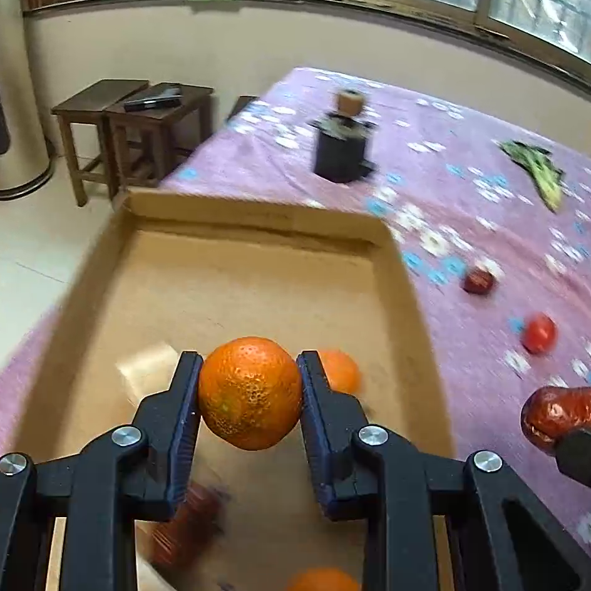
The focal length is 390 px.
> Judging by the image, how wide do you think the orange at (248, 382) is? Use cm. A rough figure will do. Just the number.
3
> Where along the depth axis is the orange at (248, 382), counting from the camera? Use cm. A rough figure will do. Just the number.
10
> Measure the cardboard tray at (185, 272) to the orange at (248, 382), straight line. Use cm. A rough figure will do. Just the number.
18
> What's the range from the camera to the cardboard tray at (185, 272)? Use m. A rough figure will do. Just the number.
0.27
